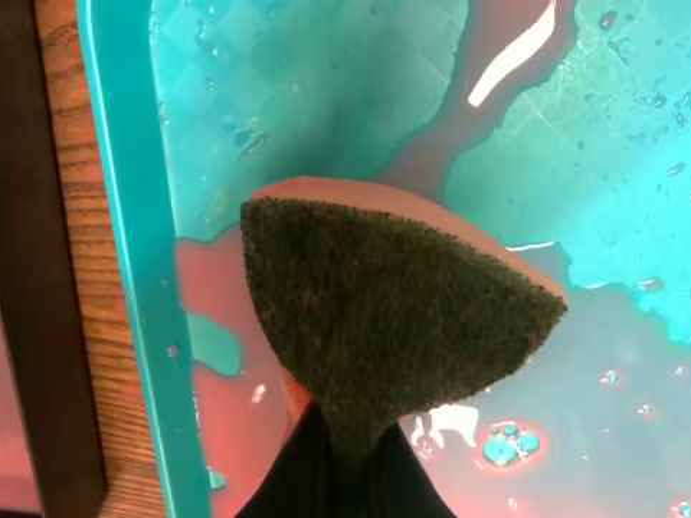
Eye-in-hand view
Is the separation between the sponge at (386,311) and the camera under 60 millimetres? nope
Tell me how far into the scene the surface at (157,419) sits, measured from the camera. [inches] ~7.2 inches
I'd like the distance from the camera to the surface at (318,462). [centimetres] ~6.8 centimetres
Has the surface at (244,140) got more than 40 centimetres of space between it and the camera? nope
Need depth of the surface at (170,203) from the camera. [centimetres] ~16.3 centimetres
